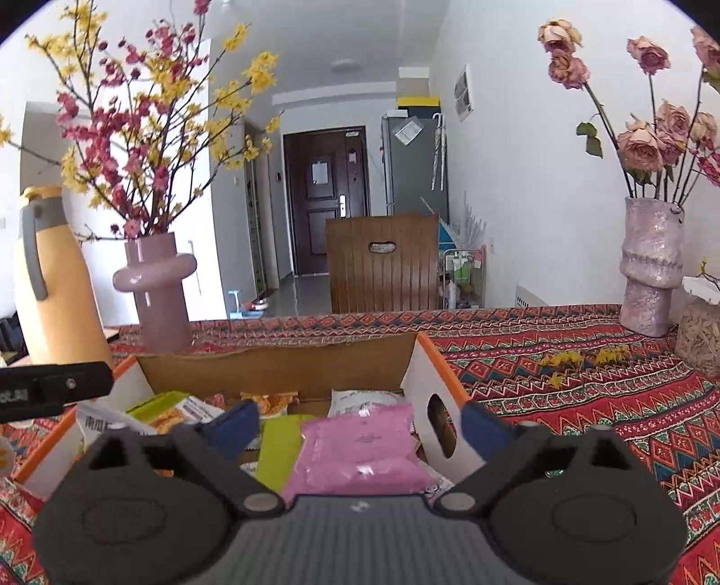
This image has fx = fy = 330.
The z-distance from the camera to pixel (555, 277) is 1071mm.
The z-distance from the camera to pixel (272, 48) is 2401mm.
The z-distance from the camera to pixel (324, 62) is 2866mm.
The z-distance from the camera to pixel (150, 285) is 432mm.
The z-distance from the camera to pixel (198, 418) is 225mm.
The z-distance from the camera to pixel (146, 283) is 427mm.
